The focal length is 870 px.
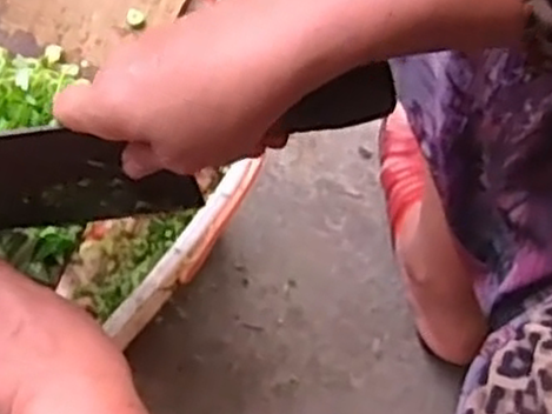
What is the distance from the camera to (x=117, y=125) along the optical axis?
37.9cm

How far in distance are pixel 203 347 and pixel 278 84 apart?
438 millimetres

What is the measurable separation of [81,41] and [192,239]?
148 mm

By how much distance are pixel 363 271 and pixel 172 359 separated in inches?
7.61

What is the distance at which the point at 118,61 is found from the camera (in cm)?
38.4

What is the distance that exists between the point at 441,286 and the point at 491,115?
228 millimetres

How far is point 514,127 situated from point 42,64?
0.289m

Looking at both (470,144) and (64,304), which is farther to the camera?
(470,144)

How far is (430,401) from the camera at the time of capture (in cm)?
76.8

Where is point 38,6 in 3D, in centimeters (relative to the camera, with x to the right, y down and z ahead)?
(-15.8, -13.3, 56.8)

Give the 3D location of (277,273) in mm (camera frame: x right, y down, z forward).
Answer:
(1, 61, 793)

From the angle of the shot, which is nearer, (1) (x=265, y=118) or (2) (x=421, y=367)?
(1) (x=265, y=118)

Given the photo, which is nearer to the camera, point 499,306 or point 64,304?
point 64,304

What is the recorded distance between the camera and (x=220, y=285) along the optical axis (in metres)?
0.779

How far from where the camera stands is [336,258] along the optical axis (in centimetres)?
80.7

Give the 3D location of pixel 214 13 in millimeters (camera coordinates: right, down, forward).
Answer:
(-27, -84, 376)

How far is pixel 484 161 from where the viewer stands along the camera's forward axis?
1.706 feet

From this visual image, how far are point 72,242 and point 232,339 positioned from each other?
0.916ft

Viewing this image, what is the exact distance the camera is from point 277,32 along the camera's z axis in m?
0.351

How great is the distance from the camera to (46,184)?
0.451m

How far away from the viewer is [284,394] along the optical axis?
2.474ft

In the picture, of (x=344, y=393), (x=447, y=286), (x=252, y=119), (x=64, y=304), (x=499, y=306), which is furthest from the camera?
(x=344, y=393)

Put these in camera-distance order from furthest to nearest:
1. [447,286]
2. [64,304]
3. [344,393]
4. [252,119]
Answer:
[344,393] → [447,286] → [64,304] → [252,119]
